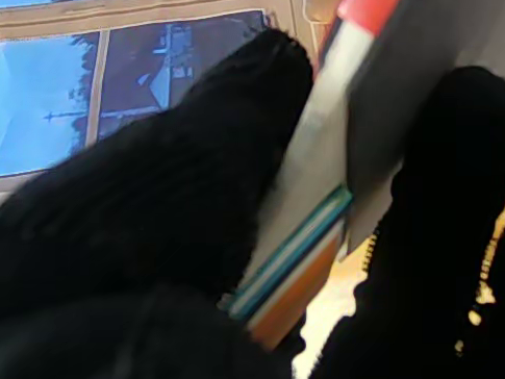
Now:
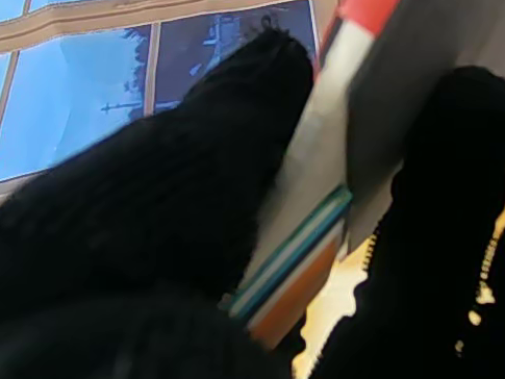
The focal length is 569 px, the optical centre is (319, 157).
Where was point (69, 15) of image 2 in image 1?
[14, 20]
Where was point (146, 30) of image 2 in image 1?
[94, 38]
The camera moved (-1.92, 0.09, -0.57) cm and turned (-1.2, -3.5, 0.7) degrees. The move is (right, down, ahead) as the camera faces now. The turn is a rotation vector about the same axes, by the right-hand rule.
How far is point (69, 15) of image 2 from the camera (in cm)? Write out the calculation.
In image 1: (14, 20)
Lens distortion: small
Without the rotation = (14, 20) rotated by (1.2, 3.5, -0.7) degrees = (54, 15)
Shift in x = 54 - 69 = -15 px
Pixels from centre = 54 - 319 = -265 px
Depth = (focal length × move right - pixels from centre × move ahead) / shift = (569 × (-1.92) - (-265) × (-0.57)) / (-15) = (-1092.48 - 151.05) / (-15) = -1243.53 / (-15) = 82.9 cm
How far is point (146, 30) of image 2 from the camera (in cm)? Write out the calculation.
In image 1: (94, 38)
Lens distortion: small
Without the rotation = (94, 38) rotated by (1.2, 3.5, -0.7) degrees = (131, 31)
Shift in x = 131 - 146 = -15 px
Pixels from centre = 131 - 319 = -188 px
Depth = (focal length × move right - pixels from centre × move ahead) / shift = (569 × (-1.92) - (-188) × (-0.57)) / (-15) = (-1092.48 - 107.16) / (-15) = -1199.64 / (-15) = 80.0 cm
